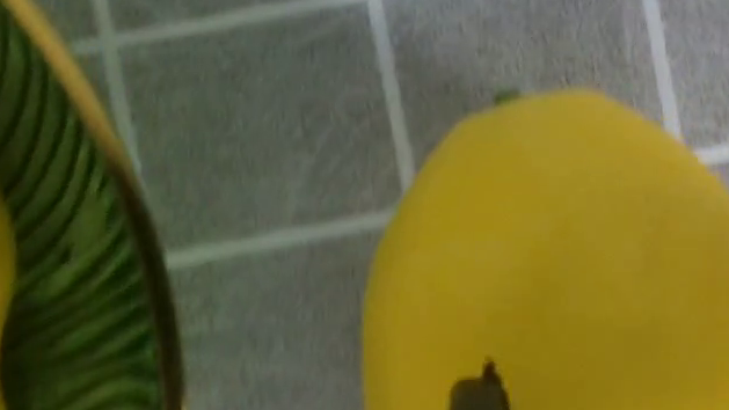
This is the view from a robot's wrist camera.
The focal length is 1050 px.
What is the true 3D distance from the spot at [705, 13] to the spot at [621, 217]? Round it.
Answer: 7 cm
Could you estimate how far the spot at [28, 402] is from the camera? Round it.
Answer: 19 cm
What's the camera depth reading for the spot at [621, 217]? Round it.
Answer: 14 cm
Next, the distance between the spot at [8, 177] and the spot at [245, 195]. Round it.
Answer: 4 cm
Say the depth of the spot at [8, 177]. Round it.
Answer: 19 cm
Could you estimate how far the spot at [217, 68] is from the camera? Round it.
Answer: 20 cm
